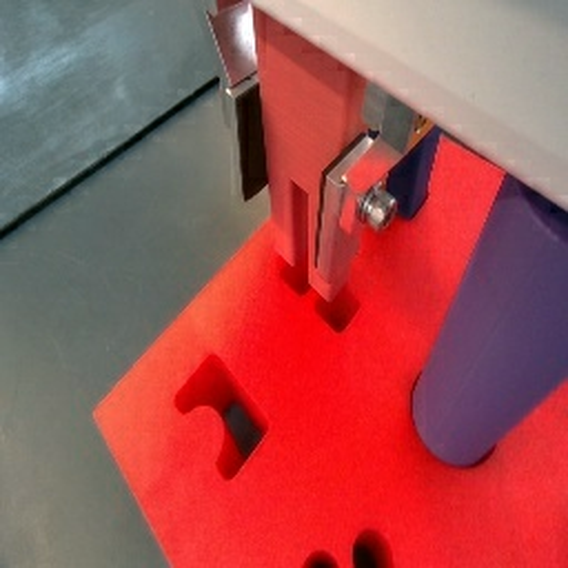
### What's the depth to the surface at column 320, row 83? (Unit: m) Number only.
0.111

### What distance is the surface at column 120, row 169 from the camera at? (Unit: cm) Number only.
32.5

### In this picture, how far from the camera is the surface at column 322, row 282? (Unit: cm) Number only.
16.4

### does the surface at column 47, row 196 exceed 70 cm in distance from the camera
No.

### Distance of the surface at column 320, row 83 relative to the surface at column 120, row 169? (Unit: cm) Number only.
27.0

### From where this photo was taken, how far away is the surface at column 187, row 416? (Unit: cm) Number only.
16.2

